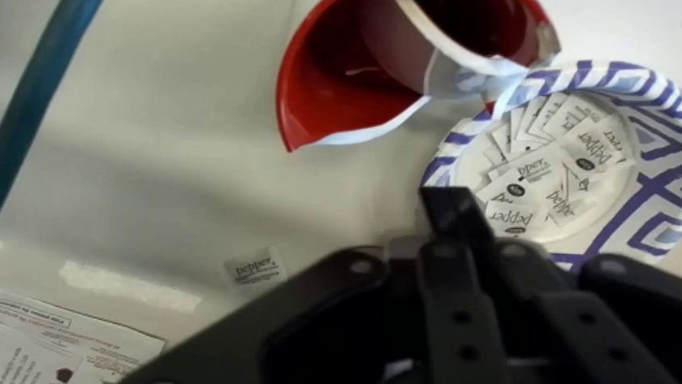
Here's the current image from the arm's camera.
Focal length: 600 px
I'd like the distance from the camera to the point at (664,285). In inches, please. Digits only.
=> 4.5
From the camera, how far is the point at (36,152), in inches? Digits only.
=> 11.6
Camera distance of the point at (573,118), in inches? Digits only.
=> 11.7
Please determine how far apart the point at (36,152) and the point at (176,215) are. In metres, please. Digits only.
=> 0.076
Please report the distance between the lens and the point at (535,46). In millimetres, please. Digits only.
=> 179
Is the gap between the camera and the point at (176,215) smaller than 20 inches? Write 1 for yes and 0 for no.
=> 1
